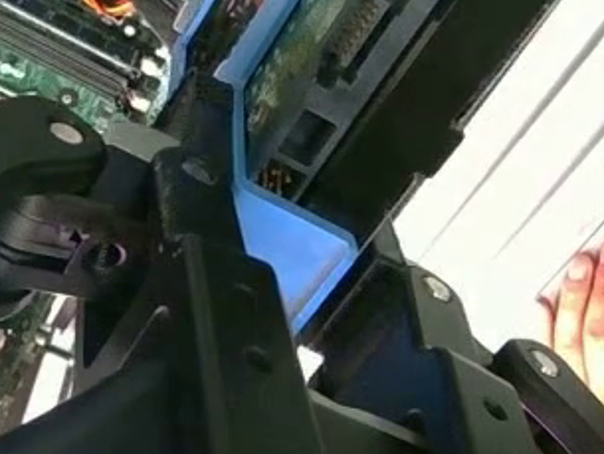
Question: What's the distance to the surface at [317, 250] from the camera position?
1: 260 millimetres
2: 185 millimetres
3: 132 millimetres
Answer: 3

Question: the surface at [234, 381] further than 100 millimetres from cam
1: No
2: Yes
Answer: 1

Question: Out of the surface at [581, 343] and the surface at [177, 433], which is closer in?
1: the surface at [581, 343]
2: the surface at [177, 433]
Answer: 2

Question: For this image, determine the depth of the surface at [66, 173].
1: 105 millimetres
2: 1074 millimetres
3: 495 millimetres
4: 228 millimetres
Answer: 1

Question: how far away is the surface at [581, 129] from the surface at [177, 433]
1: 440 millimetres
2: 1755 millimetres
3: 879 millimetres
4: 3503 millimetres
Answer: 1

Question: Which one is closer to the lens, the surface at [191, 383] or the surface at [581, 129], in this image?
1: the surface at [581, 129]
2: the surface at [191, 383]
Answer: 2

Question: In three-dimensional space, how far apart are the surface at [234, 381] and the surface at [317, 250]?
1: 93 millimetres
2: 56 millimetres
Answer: 2

